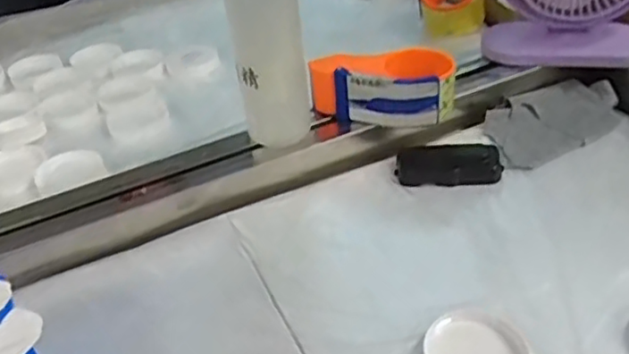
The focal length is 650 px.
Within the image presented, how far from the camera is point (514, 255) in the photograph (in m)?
0.579

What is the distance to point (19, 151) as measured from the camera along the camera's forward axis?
2.598 ft

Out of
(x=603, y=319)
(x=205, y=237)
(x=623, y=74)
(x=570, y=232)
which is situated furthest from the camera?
(x=623, y=74)

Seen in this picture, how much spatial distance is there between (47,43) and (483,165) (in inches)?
29.77

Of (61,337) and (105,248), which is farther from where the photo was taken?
(105,248)

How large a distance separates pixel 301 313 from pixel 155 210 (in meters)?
0.193

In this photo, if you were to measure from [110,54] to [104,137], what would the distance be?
0.207m

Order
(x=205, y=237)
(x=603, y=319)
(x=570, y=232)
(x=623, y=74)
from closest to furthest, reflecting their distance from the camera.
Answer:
1. (x=603, y=319)
2. (x=570, y=232)
3. (x=205, y=237)
4. (x=623, y=74)

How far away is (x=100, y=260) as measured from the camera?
63.9cm

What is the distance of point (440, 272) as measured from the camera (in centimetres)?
57.0

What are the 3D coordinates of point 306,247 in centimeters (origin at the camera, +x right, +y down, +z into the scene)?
(-0.8, 6.7, 62.2)

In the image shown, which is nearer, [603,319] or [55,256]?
[603,319]

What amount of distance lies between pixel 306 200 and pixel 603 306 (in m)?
0.294

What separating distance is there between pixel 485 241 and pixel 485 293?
0.062m

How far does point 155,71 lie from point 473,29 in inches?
18.29

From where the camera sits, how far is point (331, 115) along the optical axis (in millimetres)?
734

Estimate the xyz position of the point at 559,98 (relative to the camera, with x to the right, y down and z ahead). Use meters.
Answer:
(0.287, -0.091, 0.758)

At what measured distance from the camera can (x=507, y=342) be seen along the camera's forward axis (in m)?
0.510

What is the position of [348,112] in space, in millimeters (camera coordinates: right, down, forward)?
(38, -72, 720)

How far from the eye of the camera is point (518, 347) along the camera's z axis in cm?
50.4

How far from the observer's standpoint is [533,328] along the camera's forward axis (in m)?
0.523

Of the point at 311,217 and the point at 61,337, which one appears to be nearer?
the point at 61,337

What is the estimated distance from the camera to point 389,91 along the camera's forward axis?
2.209 ft
